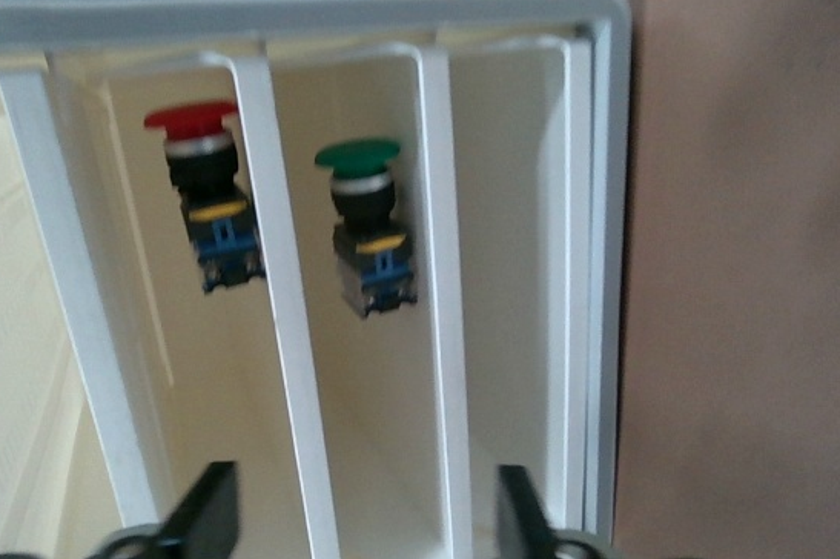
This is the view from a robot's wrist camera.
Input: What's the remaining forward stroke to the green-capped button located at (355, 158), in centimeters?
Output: That'd be 10.5 cm.
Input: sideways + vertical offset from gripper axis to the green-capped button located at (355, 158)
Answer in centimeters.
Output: Move 1.0 cm left and 10.8 cm up.
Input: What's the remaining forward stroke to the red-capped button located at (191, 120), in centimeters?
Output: That'd be 8.7 cm.
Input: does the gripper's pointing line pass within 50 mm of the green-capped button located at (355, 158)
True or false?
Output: false
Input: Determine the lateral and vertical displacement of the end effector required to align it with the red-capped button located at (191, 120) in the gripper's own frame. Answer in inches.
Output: The gripper should go 3.0 in left and 4.8 in up.
